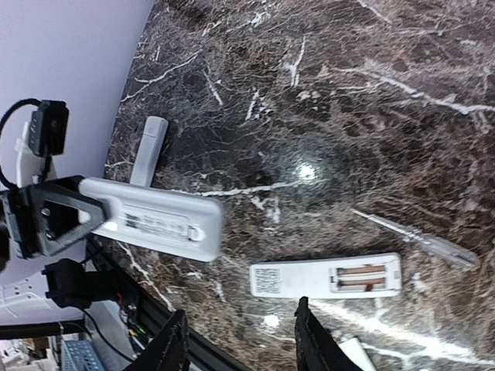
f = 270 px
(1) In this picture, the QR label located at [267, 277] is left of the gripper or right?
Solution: right
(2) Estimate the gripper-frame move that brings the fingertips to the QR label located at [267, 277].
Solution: 2.6 centimetres to the right, 10.6 centimetres down, 12.8 centimetres forward
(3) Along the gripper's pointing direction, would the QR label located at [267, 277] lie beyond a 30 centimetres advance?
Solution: No
